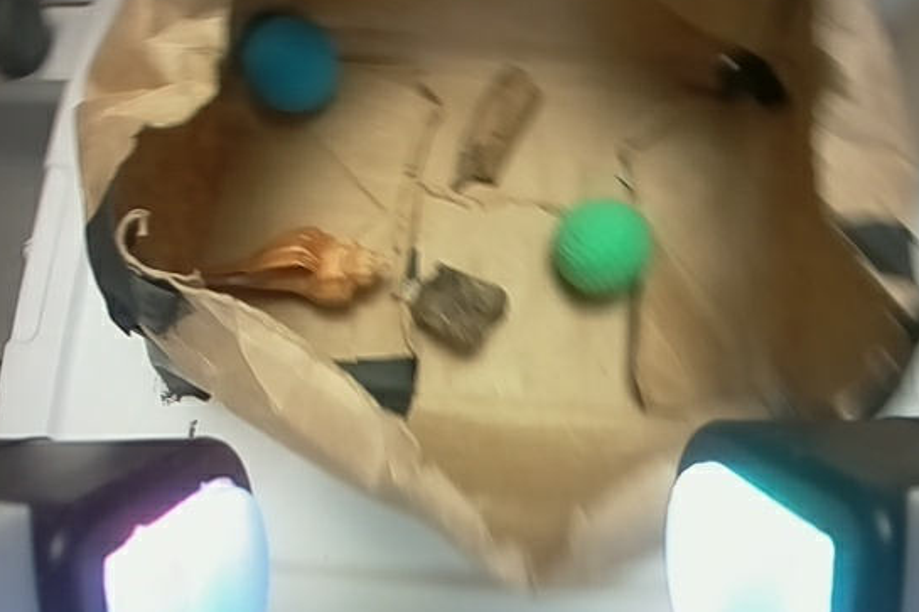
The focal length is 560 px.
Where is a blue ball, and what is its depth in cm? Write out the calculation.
Location: (289, 64)
Edge pixels: (238, 64), (338, 64)
Size in the image = 338 − 238 = 100 px
Real size ≈ 4.3 cm
Depth = focal length × real size ÷ size in the image = 560 × 4.3 ÷ 100 = 24.1 cm
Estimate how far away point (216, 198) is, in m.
0.25
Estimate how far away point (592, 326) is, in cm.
24.3
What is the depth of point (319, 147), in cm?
25.7
